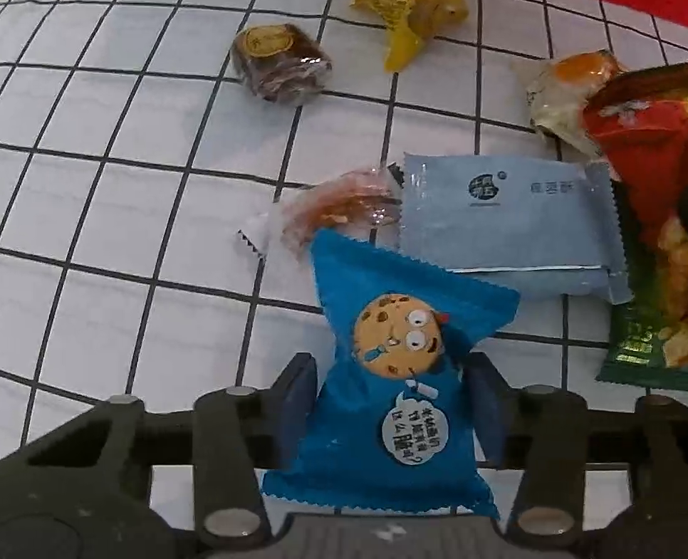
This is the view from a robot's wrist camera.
**What's the distance to the checked tablecloth seen at (39, 120) from the camera position in m? Just the number.**
0.21

**Of the two, point (605, 37) and the pyramid packet seen at (411, 3), which is closest to the camera?**
pyramid packet seen at (411, 3)

**Need the farther of the egg-print packet seen at (569, 88) and the blue cookie packet seen at (395, 391) from the camera.**
egg-print packet

**What's the distance to the table seen at (3, 63) from the camera position in m? Just the number.**
0.22

**Tell me the distance from the viewpoint to point (513, 406). In m, please. Just the number.**
0.10

**What's the camera's distance to the round cake seen at (279, 61) in m? Just the number.**
0.19

**Distance of the flat pouch seen at (508, 234) from the lens in m? Just the number.**
0.18

